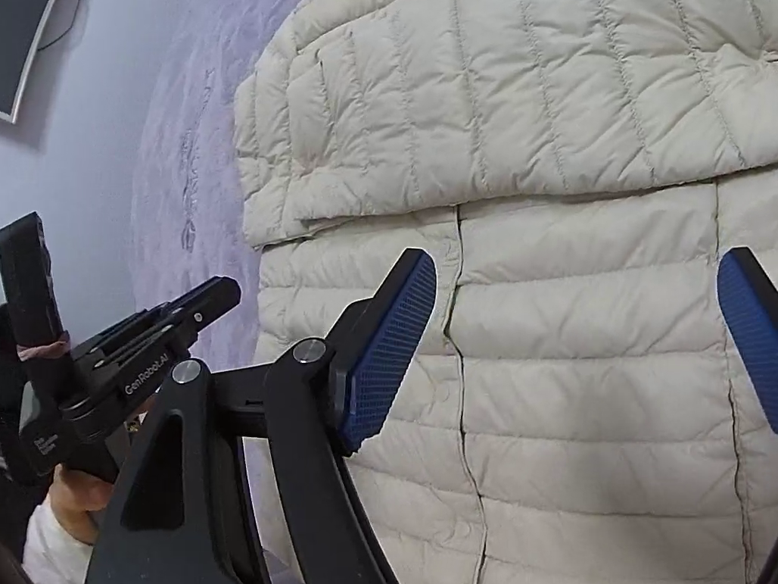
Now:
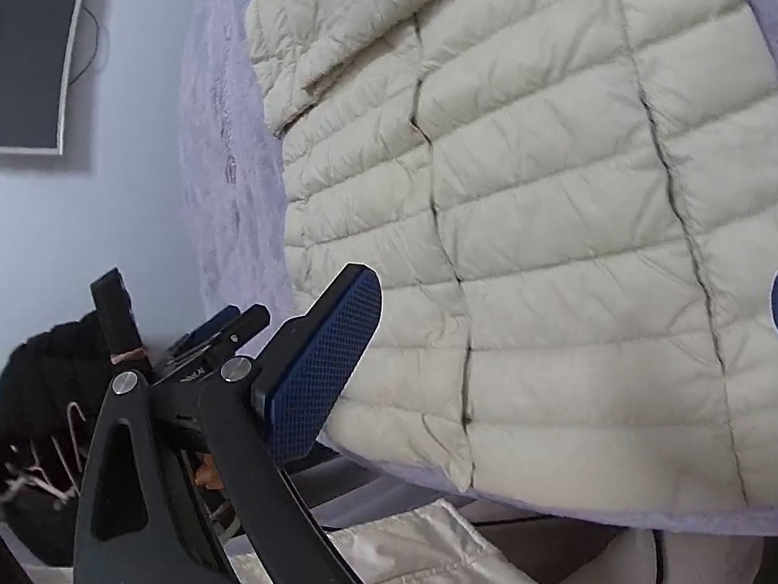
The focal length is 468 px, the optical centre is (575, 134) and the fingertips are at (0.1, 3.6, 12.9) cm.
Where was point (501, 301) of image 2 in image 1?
[531, 529]
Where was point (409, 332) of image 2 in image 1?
[414, 525]
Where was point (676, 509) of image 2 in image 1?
out of view
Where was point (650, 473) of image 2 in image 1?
out of view
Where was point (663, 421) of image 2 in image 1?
out of view
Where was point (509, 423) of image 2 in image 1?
out of view
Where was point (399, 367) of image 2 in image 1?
[398, 549]
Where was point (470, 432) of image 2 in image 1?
out of view
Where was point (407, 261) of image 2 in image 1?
[419, 464]
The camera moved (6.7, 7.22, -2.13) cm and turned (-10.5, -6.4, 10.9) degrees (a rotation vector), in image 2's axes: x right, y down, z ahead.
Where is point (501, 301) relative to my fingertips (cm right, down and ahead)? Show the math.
Same point in image 1: (531, 529)
Lens distortion: too large to triangulate
Depth: about 21.0 cm
Right of the camera: about -3.5 cm
Down from the camera: about 7.9 cm
Offset = (right, down, depth) - fingertips = (-3.5, 7.9, 21.0) - (0.1, 3.6, 12.9) = (-3.6, 4.3, 8.1) cm
Between the fingers? no
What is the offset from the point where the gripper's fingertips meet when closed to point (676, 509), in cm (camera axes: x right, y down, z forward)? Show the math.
Same point in image 1: out of view, so can't triangulate
Depth: about 14.5 cm
Right of the camera: about 4.2 cm
Down from the camera: about 15.7 cm
Offset = (right, down, depth) - fingertips = (4.2, 15.7, 14.5) - (0.1, 3.6, 12.9) = (4.1, 12.1, 1.6) cm
Between the fingers? no
